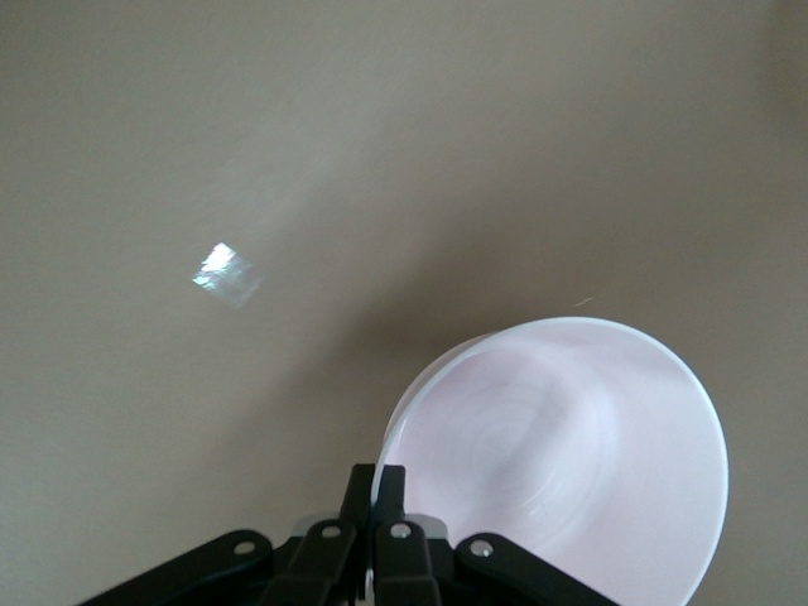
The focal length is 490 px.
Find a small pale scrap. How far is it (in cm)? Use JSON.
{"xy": [229, 277], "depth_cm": 26.8}
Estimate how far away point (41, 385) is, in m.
0.266
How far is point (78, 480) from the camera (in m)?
0.279
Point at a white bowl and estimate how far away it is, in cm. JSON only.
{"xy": [564, 436], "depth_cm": 20.4}
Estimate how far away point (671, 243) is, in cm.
29.8
